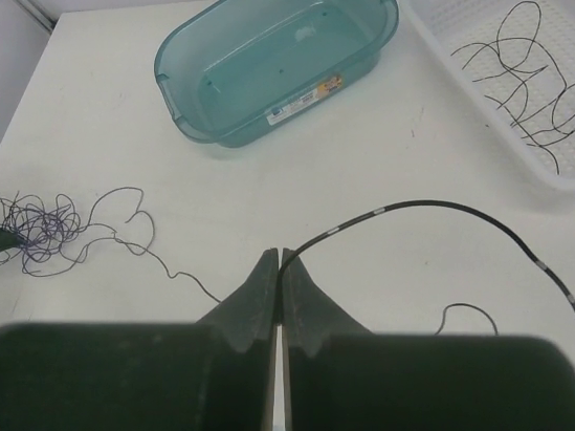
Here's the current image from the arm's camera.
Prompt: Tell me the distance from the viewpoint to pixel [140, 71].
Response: approx. 799 millimeters

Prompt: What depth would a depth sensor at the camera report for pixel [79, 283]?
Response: approx. 654 millimeters

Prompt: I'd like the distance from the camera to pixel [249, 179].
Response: approx. 645 millimeters

